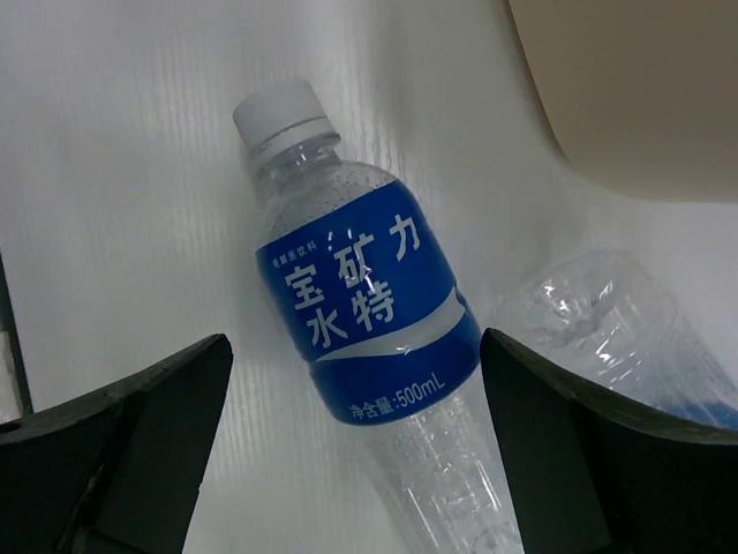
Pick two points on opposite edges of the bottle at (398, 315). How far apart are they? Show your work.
Real span ≈ 5.6 cm
Edges: (307, 362), (456, 287)
Span in pixels = √((456 − 307)² + (362 − 287)²) = 167 px
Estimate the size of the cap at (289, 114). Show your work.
Real span ≈ 3.1 cm
Edges: (241, 136), (318, 101)
Span in pixels = √((318 − 241)² + (136 − 101)²) = 85 px
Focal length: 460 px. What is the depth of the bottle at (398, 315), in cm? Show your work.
Distance = focal length × real span ÷ span in pixels = 460 × 5.6 ÷ 167 = 15.4 cm
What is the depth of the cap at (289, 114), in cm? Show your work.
Distance = focal length × real span ÷ span in pixels = 460 × 3.1 ÷ 85 = 16.8 cm
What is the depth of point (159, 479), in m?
0.10
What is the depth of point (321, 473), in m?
0.22
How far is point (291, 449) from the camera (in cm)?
21.3
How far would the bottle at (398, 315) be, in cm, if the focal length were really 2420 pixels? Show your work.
Distance = focal length × real span ÷ span in pixels = 2420 × 5.6 ÷ 167 = 81.1 cm
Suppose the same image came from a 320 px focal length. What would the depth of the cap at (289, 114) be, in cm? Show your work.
Distance = focal length × real span ÷ span in pixels = 320 × 3.1 ÷ 85 = 11.7 cm
